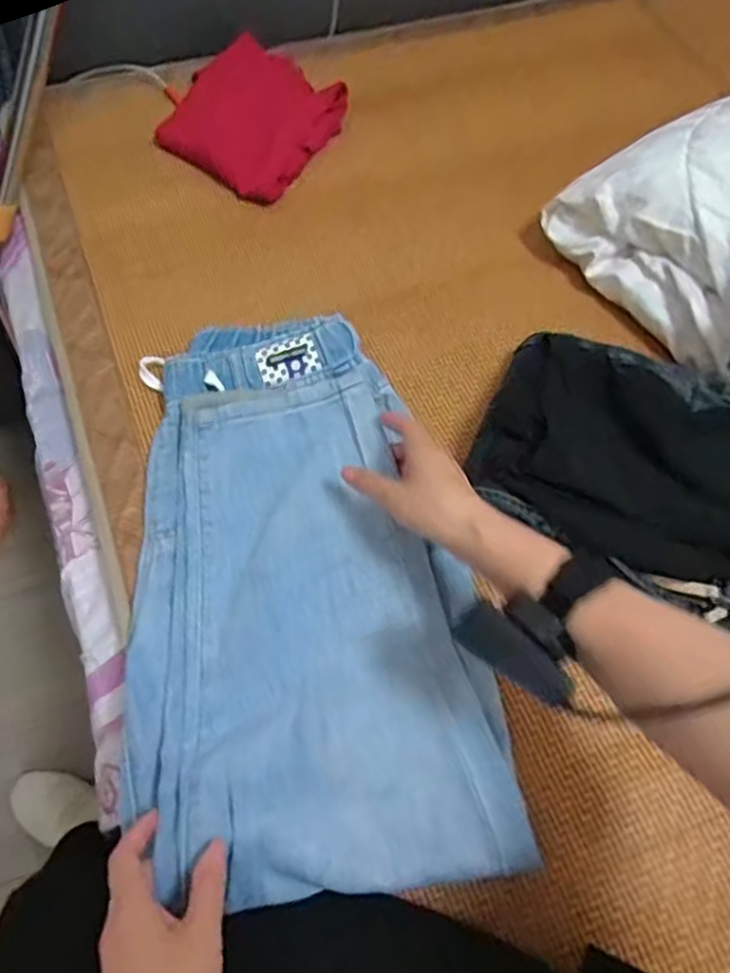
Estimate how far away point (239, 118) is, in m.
0.77
